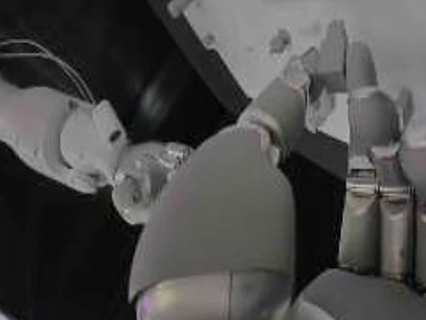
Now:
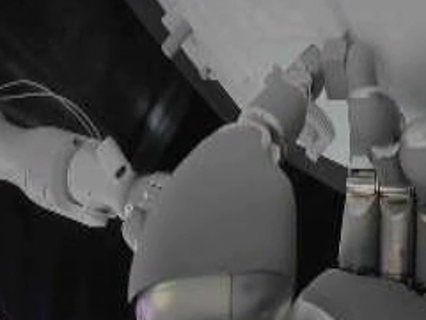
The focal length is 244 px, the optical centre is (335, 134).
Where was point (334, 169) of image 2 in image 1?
[334, 149]
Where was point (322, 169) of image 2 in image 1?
[322, 149]
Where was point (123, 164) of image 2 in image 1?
[117, 129]
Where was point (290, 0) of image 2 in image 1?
out of view
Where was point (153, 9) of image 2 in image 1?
out of view
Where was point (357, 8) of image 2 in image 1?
out of view
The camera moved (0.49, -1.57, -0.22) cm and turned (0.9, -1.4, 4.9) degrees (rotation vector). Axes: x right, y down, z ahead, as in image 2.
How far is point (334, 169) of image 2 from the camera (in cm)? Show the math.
Match in image 1: (334, 149)
Lens distortion: too large to triangulate
Depth by eye ≈ 34.4 cm
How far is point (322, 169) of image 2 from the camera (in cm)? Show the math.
Match in image 1: (322, 149)
Lens distortion: too large to triangulate
Depth by eye ≈ 38.0 cm
